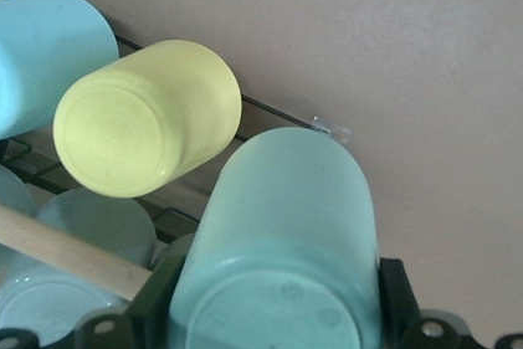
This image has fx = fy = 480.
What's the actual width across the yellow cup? About 59 mm across.
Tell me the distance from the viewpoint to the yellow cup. Looks like 206 mm.
